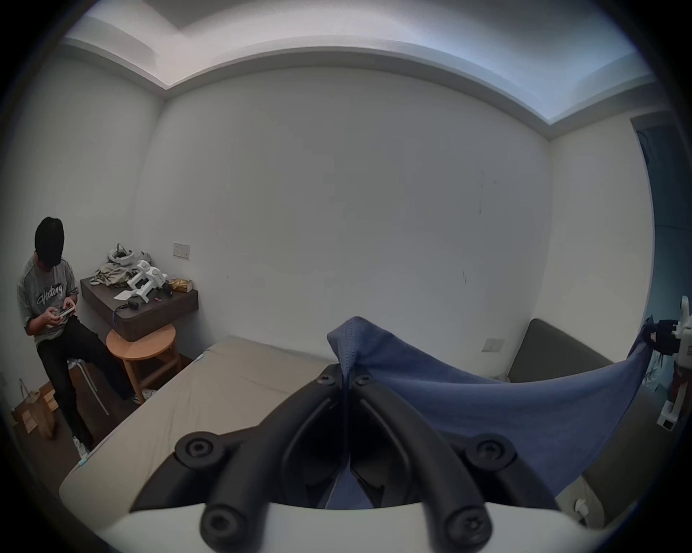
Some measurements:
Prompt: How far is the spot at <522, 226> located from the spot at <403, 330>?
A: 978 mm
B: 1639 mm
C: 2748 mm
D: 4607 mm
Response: A: 978 mm

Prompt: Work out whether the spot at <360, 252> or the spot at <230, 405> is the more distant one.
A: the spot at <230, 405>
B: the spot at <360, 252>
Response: B: the spot at <360, 252>

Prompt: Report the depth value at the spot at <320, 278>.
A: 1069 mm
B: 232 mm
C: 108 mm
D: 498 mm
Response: A: 1069 mm

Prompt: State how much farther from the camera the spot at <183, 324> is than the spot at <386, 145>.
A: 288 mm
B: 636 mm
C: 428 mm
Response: A: 288 mm

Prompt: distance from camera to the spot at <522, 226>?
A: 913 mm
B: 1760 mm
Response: A: 913 mm

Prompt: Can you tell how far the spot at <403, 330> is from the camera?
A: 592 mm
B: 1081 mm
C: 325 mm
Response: B: 1081 mm

